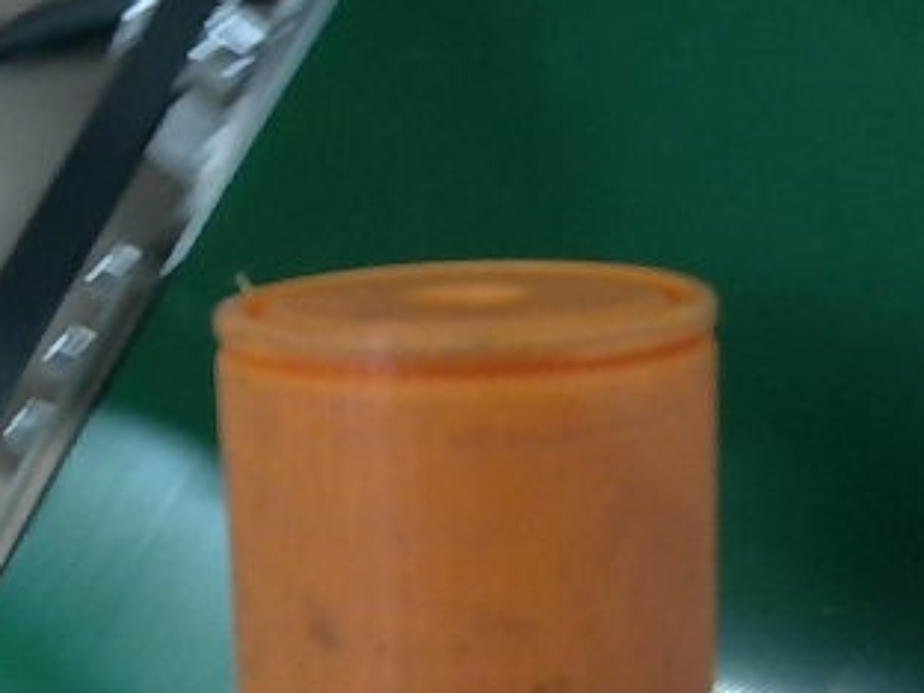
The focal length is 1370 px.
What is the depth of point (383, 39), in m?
0.20
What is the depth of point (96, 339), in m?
0.21
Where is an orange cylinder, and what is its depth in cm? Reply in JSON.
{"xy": [472, 451], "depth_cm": 11.7}
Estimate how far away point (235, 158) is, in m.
0.21
